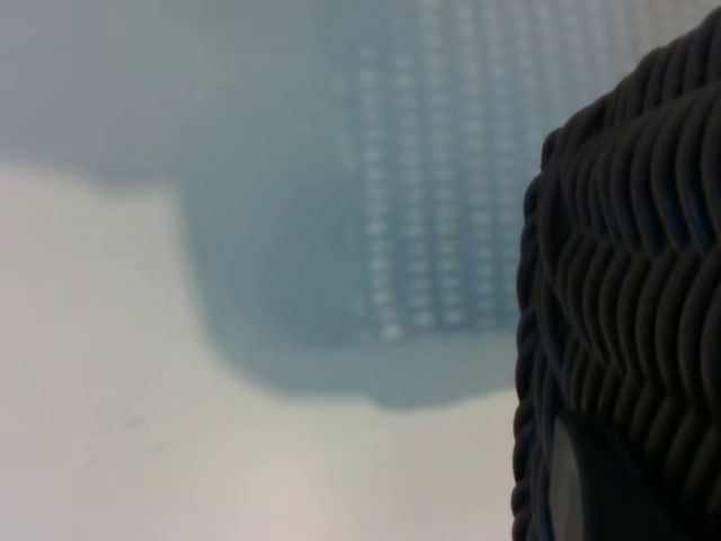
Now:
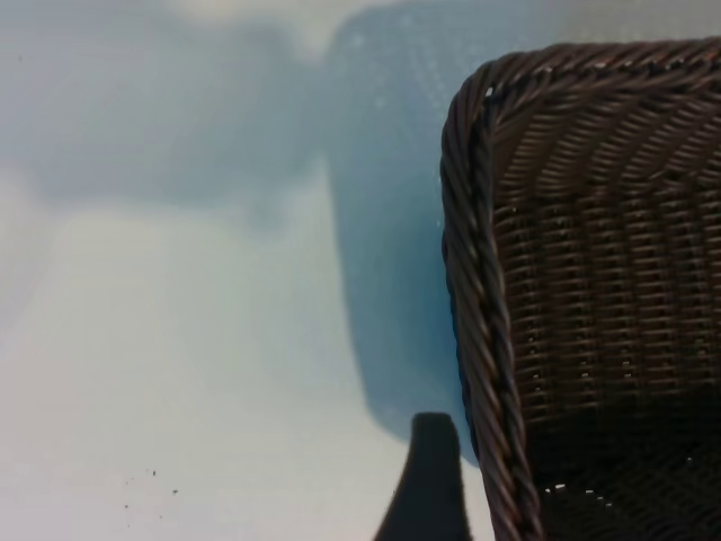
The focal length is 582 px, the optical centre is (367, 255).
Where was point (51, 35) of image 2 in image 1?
out of view
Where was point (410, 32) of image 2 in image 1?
out of view
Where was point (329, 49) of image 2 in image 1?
out of view
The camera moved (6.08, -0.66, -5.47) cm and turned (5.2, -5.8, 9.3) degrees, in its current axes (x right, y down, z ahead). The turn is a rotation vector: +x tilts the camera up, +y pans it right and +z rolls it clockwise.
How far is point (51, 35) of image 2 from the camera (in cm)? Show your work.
Same point in image 1: out of view, so can't triangulate
Depth by eye ≈ 26.7 cm
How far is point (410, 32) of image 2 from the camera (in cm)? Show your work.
Same point in image 1: out of view, so can't triangulate
Depth by eye ≈ 28.9 cm
